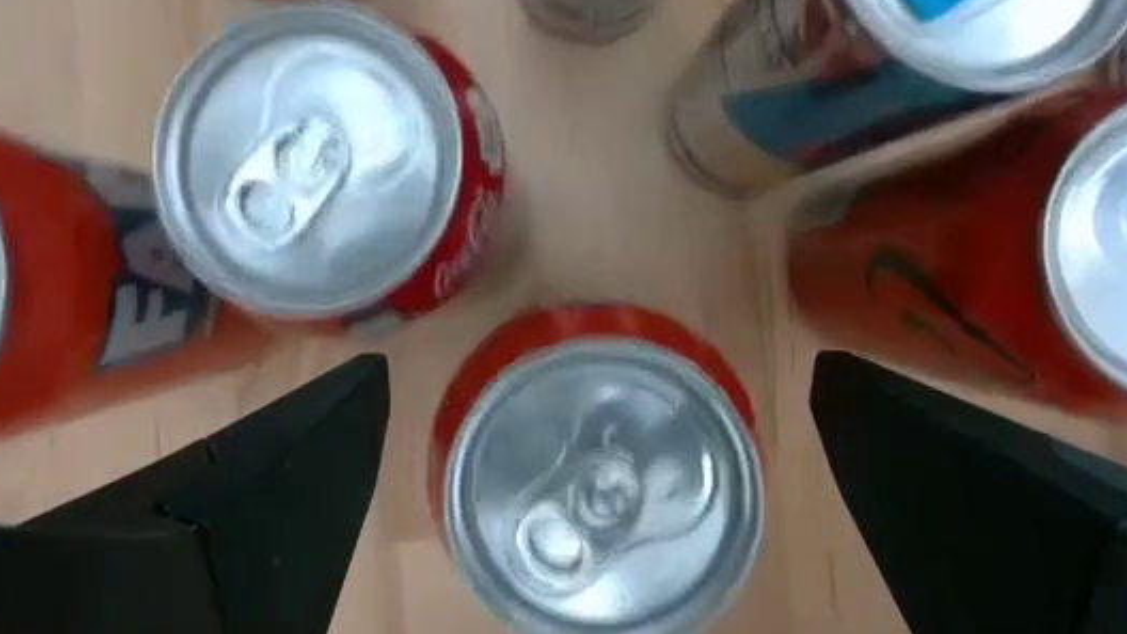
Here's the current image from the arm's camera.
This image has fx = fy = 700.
In the real world, how wide is the red Coca-Cola can at 331,154 in inches? Format: JSON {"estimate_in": 2.4}
Estimate how far from the lens the orange can at 43,317 is. Answer in inches. Format: JSON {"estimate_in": 5.0}
how far away is the red Coca-Cola can at 331,154 from the orange can at 43,317
Answer in inches. Format: JSON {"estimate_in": 2.5}
